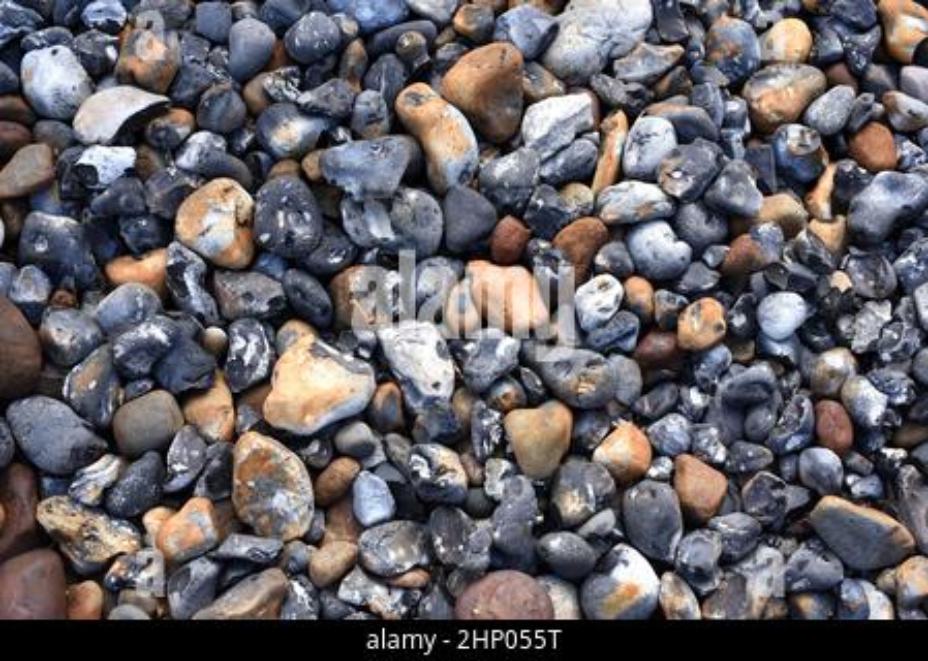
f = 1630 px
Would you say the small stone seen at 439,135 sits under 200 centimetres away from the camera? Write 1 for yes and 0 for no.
1
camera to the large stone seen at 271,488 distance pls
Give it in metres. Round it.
0.76
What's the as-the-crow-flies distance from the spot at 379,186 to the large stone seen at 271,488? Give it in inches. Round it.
6
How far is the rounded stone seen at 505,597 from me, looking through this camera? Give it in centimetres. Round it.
74
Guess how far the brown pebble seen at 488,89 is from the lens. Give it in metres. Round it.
0.84
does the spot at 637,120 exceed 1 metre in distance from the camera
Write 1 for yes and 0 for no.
0
